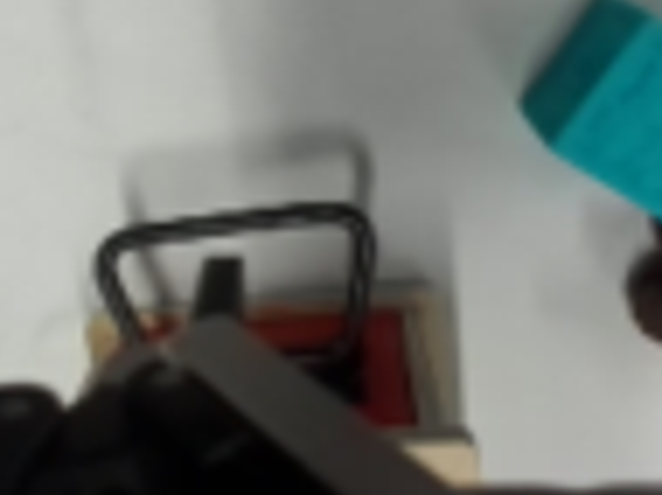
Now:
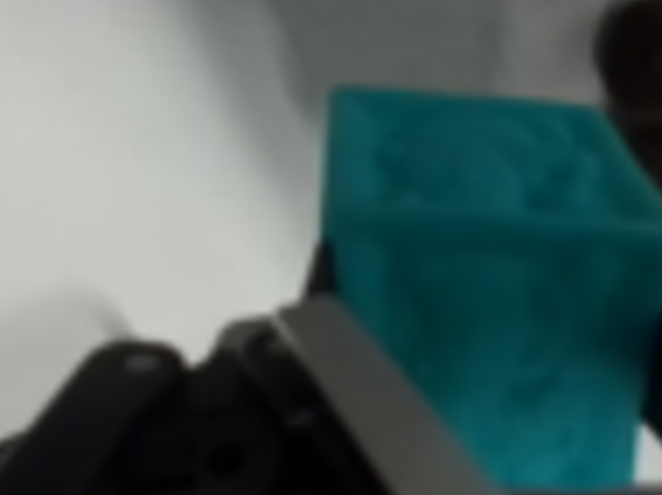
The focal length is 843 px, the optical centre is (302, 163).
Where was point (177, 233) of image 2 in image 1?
[446, 119]
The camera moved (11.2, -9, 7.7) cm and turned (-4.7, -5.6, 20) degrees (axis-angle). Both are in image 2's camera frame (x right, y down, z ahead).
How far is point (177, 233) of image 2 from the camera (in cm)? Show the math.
Match in image 1: (446, 119)
Lens distortion: small
Without the rotation = (446, 119) rotated by (4.7, 5.6, -20) degrees = (496, -14)
Parallax in x = 496 - 177 = 319 px
Pixels from centre = 496 - 302 = 194 px
Depth = (focal length * move right - pixels from centre * move ahead) / parallax = (843 * 11.2 - 194 * 7.7) / 319 = (9441.6 - 1493.8) / 319 = 7947.8 / 319 = 24.9 cm
